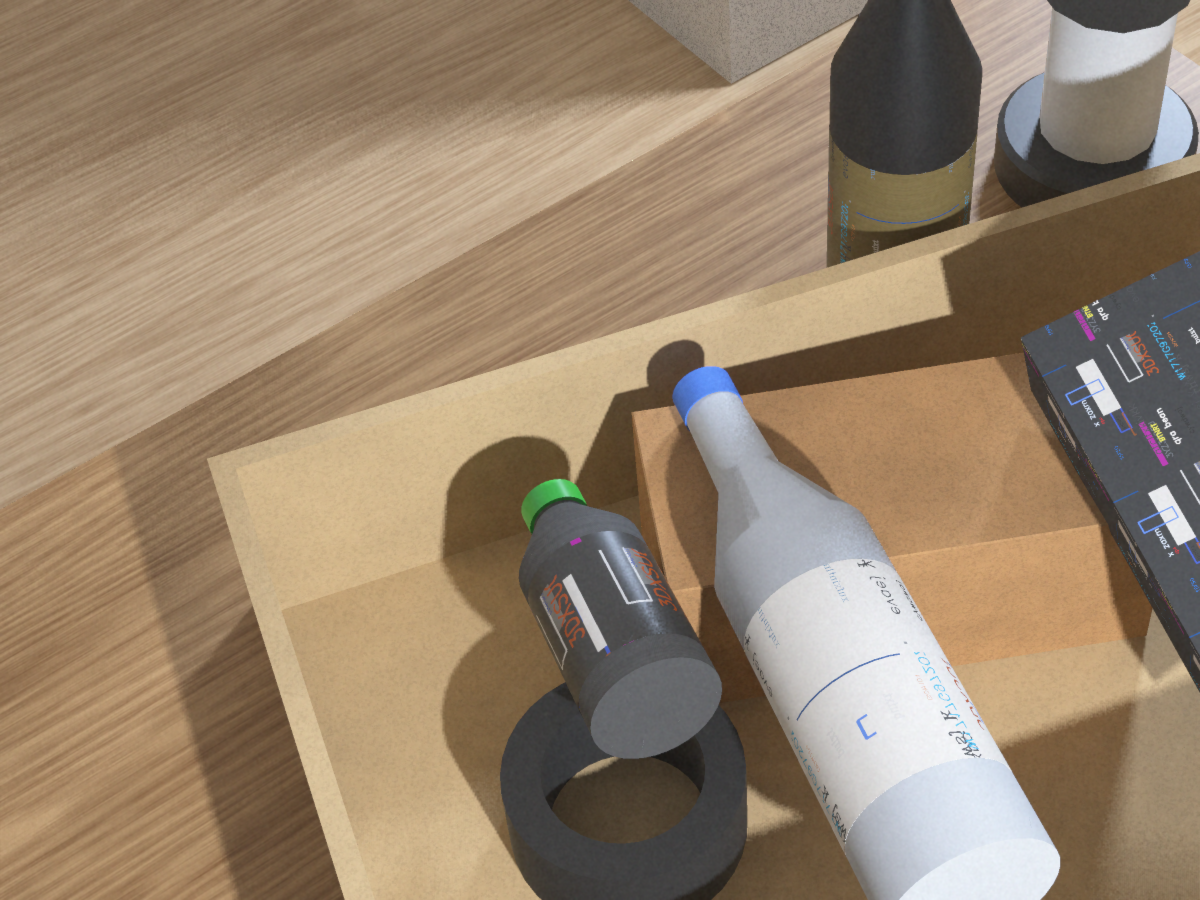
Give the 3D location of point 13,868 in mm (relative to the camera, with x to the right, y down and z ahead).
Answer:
(-283, 202, 1046)

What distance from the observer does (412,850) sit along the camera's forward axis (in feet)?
3.394

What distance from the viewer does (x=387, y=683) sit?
3.598ft

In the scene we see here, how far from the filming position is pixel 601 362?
3.529 feet

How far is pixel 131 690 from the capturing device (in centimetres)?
110.8

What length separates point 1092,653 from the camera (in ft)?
3.544

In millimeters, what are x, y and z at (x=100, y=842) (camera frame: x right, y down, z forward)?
(-242, 190, 1052)

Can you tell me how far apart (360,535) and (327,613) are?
49mm

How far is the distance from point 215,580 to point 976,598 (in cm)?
40.0

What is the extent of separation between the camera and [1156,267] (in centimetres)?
117.4

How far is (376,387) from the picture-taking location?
48.44 inches

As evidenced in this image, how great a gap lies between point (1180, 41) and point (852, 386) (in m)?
1.662

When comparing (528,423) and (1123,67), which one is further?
(1123,67)

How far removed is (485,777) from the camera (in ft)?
3.470

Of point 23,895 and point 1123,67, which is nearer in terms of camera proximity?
point 23,895

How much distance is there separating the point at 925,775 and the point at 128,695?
44.5cm

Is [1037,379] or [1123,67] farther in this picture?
[1123,67]
